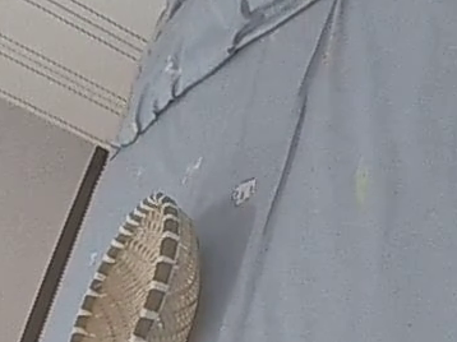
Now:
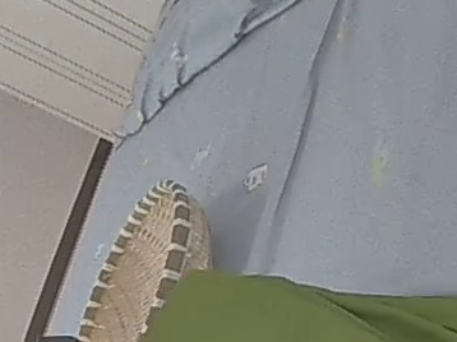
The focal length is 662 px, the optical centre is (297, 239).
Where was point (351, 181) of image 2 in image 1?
[333, 198]
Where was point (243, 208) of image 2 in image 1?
[232, 222]
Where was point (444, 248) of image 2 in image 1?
[418, 265]
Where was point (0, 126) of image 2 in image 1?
out of view
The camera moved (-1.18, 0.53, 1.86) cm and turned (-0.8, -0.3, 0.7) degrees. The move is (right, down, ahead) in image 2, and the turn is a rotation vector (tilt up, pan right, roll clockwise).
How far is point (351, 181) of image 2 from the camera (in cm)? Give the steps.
Same point in image 1: (333, 198)
Lens distortion: small
With the camera's turn undone = (333, 198) rotated by (0.8, 0.3, -0.7) degrees = (336, 188)
Parallax in x = 336 - 351 = -15 px
Pixels from centre = 336 - 297 = 39 px
Depth = (focal length × move right - pixels from centre × move ahead) / parallax = (662 × (-1.18) - 39 × 1.86) / (-15) = (-781.16 - 72.54) / (-15) = -853.7 / (-15) = 56.9 cm
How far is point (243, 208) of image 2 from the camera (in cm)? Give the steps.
Same point in image 1: (232, 222)
Lens distortion: small
With the camera's turn undone = (232, 222) rotated by (0.8, 0.3, -0.7) degrees = (235, 214)
Parallax in x = 235 - 243 = -8 px, too small to triangulate
Depth by eye ≈ 74.7 cm
